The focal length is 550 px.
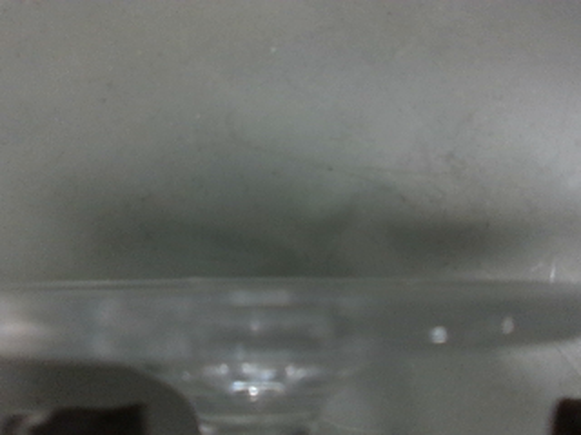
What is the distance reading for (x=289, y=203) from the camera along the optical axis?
3.86 inches

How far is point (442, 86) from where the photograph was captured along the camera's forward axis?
9.5cm

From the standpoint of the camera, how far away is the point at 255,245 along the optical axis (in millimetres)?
98

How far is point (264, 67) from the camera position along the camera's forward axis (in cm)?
9.7

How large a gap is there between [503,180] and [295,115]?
37 mm

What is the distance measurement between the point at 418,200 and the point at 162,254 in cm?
4.6

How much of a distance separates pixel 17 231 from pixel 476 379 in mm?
84

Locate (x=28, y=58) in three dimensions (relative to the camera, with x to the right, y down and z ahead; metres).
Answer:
(-0.048, -0.028, 0.099)

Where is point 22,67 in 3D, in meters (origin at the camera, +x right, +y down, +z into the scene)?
(-0.049, -0.026, 0.099)

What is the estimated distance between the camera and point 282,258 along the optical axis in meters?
0.098

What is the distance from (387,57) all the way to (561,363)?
0.061 meters

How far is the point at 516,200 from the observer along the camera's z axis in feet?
0.312

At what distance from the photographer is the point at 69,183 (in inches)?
3.89

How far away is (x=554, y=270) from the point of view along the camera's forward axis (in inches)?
3.77

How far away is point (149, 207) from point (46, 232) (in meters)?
0.019

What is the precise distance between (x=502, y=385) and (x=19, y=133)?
0.312ft

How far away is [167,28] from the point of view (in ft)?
0.320

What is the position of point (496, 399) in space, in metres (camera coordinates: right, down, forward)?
(0.034, 0.032, 0.096)
